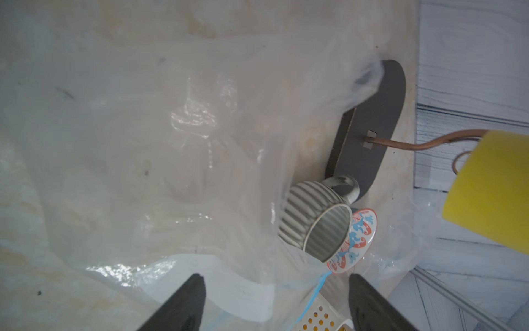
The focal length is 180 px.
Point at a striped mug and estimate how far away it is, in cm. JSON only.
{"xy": [315, 219], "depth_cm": 20.8}
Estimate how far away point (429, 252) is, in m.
0.63
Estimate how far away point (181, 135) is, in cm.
17.9
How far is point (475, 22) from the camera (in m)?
0.25
